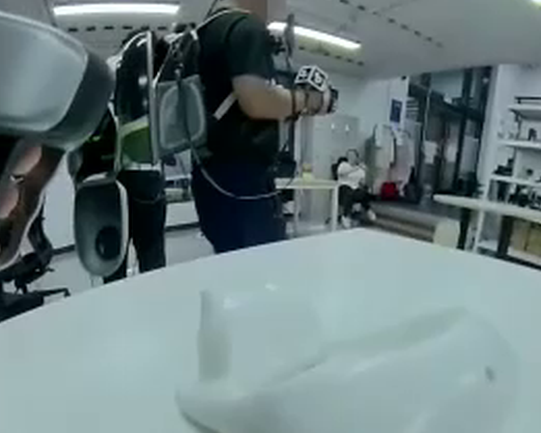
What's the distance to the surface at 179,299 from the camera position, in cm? The surface at 179,299 sits 31.6 cm from the camera.
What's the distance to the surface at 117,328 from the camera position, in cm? The surface at 117,328 sits 26.4 cm from the camera.
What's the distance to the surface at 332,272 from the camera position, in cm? The surface at 332,272 sits 36.3 cm from the camera.
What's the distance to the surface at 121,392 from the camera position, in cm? The surface at 121,392 sits 17.5 cm from the camera.
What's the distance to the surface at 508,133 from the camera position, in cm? The surface at 508,133 sits 297.7 cm from the camera.
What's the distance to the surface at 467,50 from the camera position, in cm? The surface at 467,50 sits 349.4 cm from the camera.
